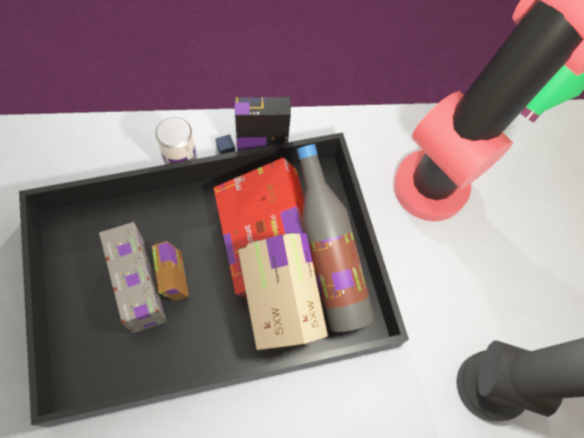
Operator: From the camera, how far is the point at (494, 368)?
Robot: 825 mm
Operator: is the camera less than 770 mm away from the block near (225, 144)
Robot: no
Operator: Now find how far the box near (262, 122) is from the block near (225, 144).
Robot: 133 mm
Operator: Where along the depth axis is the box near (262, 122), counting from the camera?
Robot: 967 mm
